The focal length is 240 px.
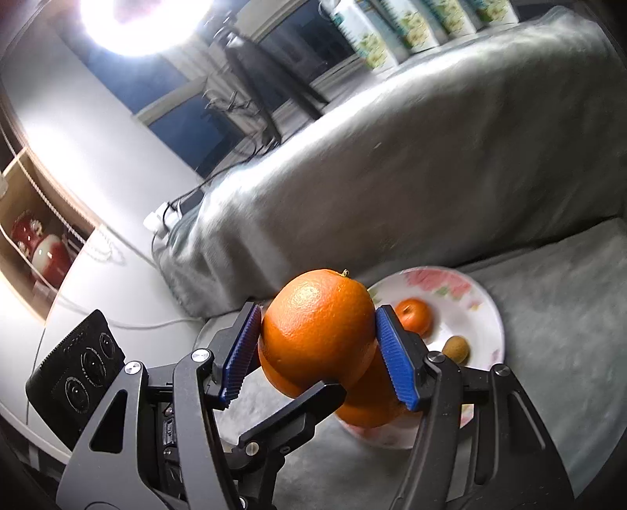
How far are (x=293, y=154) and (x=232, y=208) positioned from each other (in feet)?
0.356

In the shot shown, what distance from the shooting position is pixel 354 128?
0.159 m

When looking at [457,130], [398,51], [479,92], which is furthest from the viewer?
[398,51]

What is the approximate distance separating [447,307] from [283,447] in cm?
19.3

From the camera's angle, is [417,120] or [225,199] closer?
[417,120]

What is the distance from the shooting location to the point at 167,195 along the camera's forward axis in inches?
22.84

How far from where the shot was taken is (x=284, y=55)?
28.35 inches

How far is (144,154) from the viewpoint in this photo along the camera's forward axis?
1.754 feet

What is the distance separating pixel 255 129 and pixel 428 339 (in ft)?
3.338

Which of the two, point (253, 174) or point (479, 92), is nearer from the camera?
point (479, 92)

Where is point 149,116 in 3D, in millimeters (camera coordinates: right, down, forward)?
(-551, -436, 575)

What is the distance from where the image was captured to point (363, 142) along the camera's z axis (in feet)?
0.528

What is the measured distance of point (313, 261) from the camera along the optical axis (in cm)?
28.9

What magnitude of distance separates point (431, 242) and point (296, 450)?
0.287 meters

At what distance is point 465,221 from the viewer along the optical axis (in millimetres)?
187

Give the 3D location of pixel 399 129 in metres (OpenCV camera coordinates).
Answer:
(0.058, -0.081, 0.144)

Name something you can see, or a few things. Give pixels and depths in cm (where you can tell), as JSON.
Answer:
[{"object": "grey blanket", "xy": [549, 334]}, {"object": "small tangerine", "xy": [415, 316], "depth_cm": 20.4}, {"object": "large orange", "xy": [319, 334], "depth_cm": 10.4}, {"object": "kiwi", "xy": [457, 349], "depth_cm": 16.5}, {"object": "floral plate", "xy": [492, 314], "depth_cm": 15.4}]

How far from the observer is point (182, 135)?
29.03 inches
